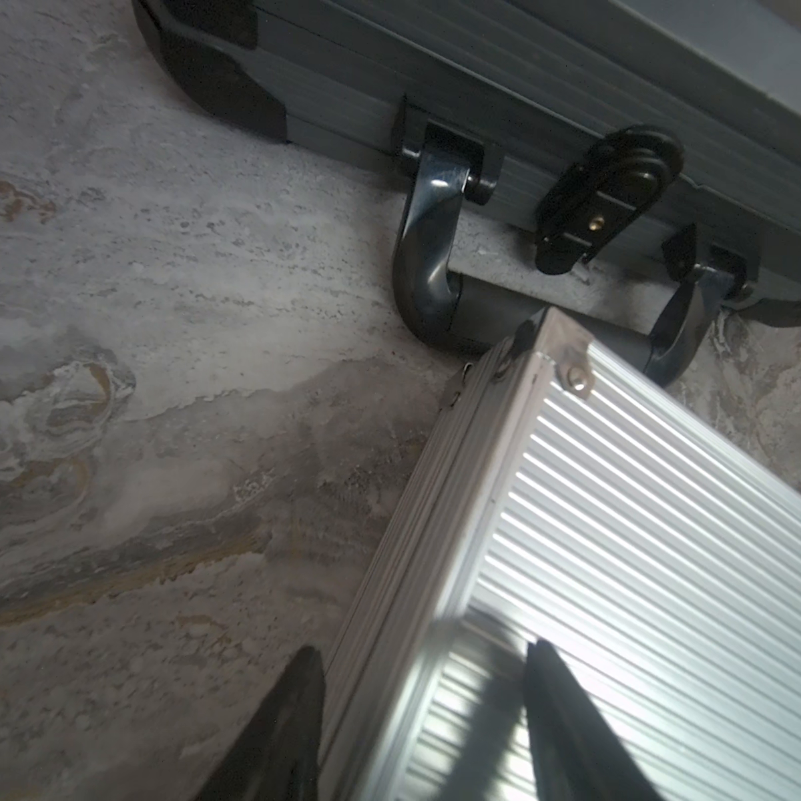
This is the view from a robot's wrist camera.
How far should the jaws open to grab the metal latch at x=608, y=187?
2.9 cm
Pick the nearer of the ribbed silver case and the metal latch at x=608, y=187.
the ribbed silver case
